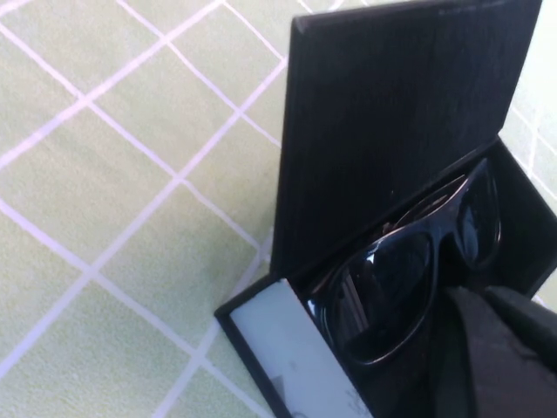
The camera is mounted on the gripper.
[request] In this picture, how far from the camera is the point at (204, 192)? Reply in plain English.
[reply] The depth of the point at (204, 192) is 186 mm.
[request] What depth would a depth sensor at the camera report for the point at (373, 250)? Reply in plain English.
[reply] The point at (373, 250) has a depth from the camera of 162 mm.
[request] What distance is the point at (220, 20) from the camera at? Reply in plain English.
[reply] The point at (220, 20) is at a depth of 234 mm.
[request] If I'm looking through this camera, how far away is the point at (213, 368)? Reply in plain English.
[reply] The z-distance from the camera to the point at (213, 368) is 159 mm.
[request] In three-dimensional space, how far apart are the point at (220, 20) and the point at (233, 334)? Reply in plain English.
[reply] In the real scene, the point at (220, 20) and the point at (233, 334) are separated by 141 mm, point to point.
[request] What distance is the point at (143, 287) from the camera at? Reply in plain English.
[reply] The z-distance from the camera to the point at (143, 287) is 158 mm.
